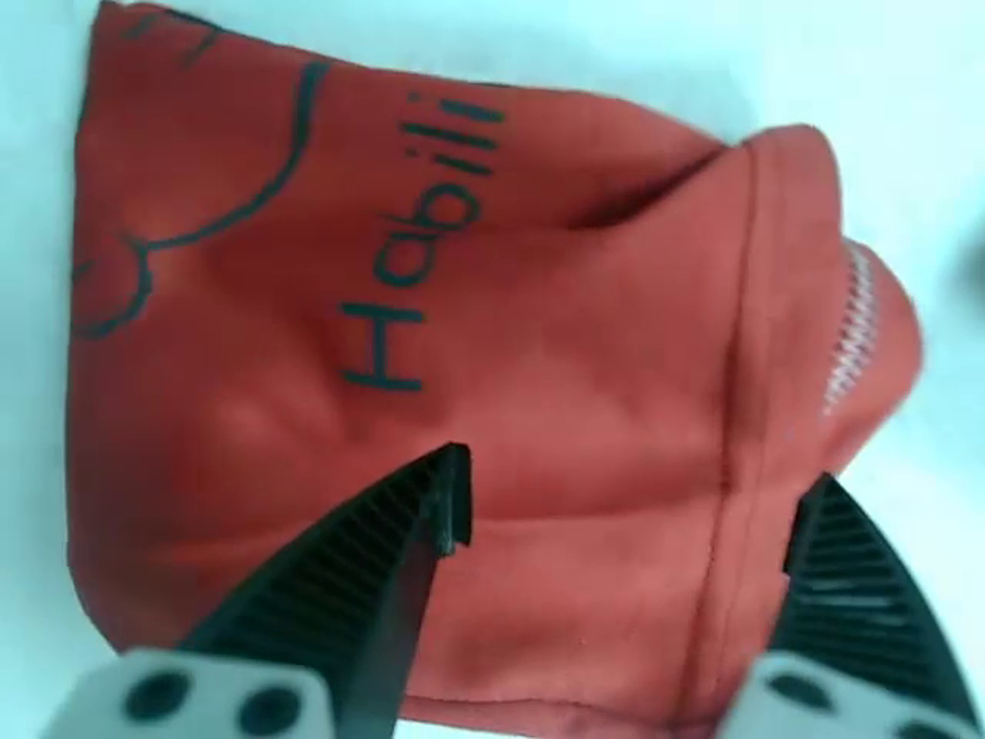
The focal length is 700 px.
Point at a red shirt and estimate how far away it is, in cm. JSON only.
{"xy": [539, 308], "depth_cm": 15.5}
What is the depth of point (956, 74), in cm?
14.6
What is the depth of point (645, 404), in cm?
16.0
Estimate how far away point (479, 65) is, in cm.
15.1
